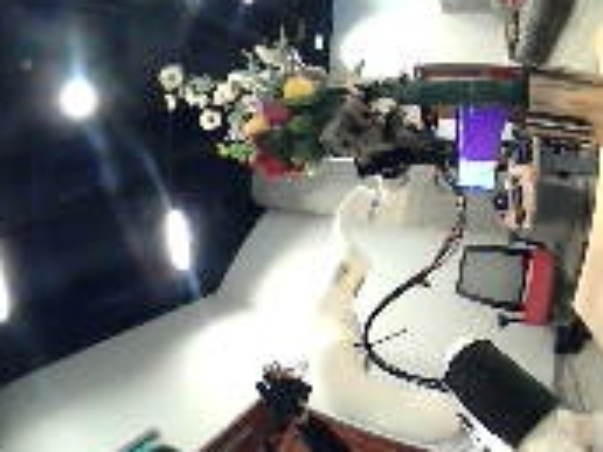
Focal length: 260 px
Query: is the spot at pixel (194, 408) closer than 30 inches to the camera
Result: no
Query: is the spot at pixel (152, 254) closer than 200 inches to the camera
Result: yes
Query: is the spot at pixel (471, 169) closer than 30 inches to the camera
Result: no
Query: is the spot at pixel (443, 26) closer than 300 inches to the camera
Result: yes
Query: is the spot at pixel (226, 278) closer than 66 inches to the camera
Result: no
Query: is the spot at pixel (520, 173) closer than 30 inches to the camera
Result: no
